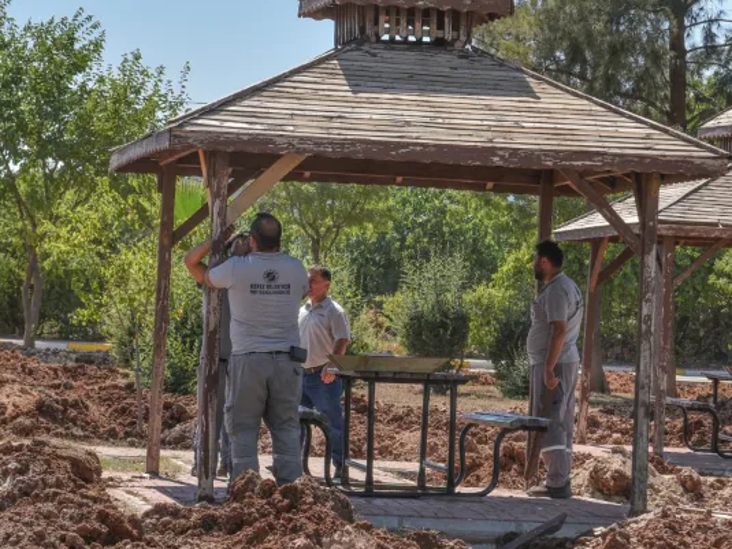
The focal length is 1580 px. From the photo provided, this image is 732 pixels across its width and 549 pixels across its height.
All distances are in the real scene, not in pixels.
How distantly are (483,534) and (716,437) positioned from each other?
727 cm

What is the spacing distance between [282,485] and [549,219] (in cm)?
451

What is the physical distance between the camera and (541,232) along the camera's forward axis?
13732 millimetres

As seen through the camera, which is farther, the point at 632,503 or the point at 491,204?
the point at 491,204

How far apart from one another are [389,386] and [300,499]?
1658 centimetres

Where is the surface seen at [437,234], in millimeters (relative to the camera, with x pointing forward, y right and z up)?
(47750, 2155, 1202)

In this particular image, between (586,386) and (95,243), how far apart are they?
25.8ft

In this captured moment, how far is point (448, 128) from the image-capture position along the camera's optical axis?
37.8ft

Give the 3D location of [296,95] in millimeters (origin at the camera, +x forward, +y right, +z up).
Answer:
(11896, -521, 1344)

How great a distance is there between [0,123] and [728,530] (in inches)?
1031

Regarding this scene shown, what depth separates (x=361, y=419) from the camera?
61.7 ft

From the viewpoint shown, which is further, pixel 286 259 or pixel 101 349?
pixel 101 349

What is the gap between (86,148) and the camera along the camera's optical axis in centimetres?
3280

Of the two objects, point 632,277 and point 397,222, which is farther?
point 397,222

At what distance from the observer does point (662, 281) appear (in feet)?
55.7

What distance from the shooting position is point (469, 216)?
45281 mm

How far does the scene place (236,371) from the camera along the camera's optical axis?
10498mm

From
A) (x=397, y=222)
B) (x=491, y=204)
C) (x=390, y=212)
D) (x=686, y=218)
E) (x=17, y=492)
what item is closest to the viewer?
(x=17, y=492)

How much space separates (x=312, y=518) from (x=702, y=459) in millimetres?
9051

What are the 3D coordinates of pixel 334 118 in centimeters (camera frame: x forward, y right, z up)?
(1150, -23, 113)

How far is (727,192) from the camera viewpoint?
1790cm

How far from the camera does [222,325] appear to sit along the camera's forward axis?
11766 mm

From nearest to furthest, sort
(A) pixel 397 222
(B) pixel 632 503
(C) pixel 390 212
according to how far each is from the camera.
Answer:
(B) pixel 632 503 < (C) pixel 390 212 < (A) pixel 397 222
